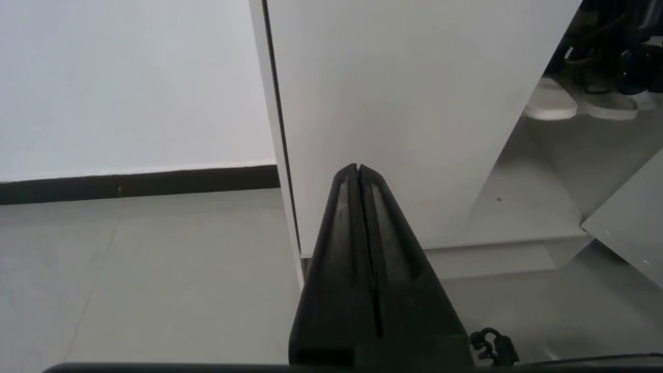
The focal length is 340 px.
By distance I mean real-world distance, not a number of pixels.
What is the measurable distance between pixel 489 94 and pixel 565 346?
499mm

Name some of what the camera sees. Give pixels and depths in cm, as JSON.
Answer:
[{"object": "white slippers", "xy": [565, 101], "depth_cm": 37.5}]

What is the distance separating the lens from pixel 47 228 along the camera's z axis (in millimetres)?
645

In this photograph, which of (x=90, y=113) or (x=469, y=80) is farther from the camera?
(x=90, y=113)

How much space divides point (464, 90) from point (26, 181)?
2.525 feet

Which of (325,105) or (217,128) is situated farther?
(217,128)

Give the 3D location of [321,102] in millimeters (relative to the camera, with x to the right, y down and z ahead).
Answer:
(-7, -71, 276)

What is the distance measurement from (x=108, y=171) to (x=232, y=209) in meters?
0.241

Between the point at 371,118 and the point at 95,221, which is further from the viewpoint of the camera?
the point at 95,221

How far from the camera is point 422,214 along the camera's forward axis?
0.425 metres

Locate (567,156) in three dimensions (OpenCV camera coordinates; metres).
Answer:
(0.392, -0.053, 0.551)

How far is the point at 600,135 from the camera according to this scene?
1.589 ft

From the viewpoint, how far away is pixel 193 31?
1.530 ft

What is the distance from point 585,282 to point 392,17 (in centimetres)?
64.6

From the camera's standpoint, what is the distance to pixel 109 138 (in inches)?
22.96

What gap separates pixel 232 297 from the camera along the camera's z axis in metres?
0.574

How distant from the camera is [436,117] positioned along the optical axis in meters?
0.305

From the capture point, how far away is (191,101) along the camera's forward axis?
0.543 metres
